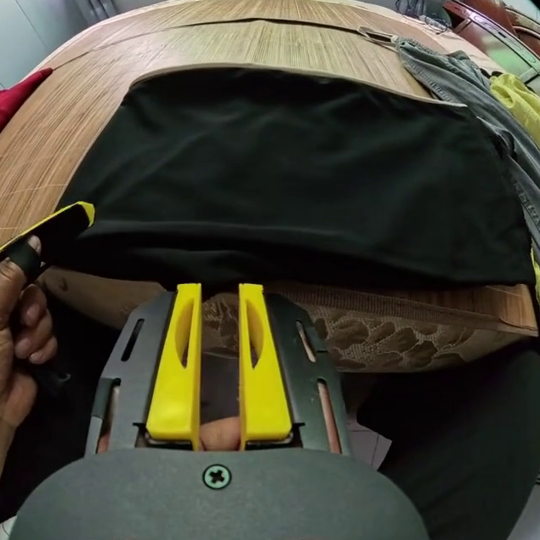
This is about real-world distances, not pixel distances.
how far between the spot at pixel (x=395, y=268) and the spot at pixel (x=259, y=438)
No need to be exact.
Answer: Around 16 centimeters.
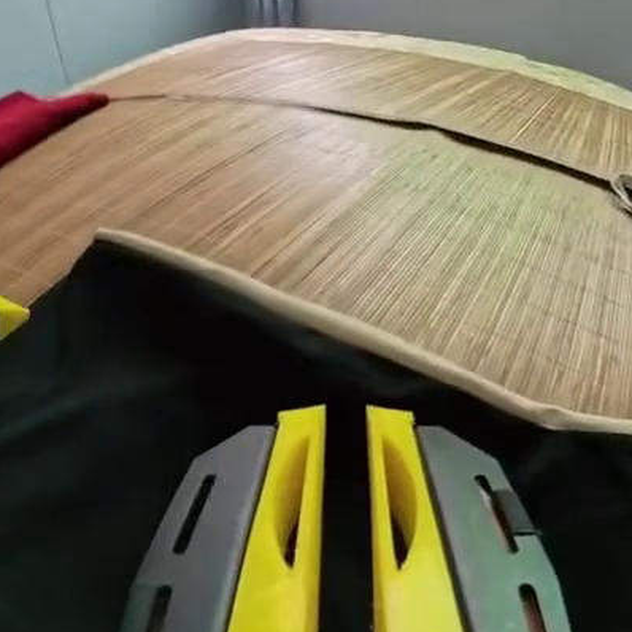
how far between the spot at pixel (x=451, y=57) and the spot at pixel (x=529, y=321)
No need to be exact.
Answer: Around 109 centimeters.
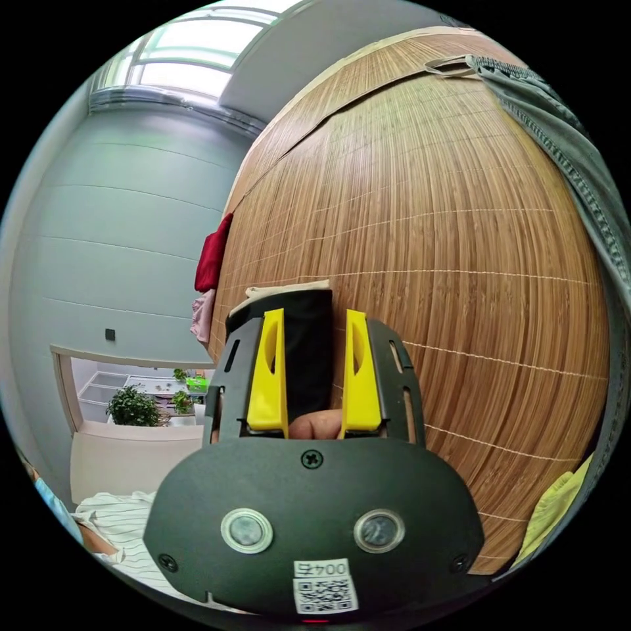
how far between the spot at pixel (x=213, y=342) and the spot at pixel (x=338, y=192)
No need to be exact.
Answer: Around 77 centimeters.
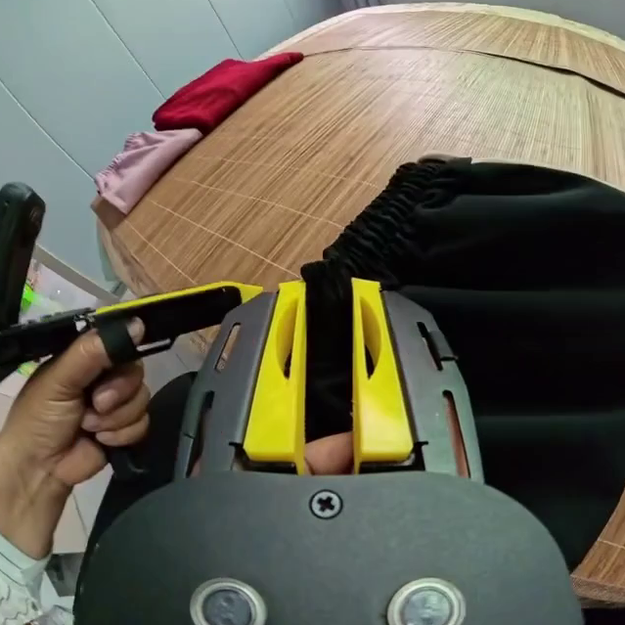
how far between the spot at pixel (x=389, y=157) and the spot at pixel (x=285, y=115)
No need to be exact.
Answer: Around 29 centimeters.
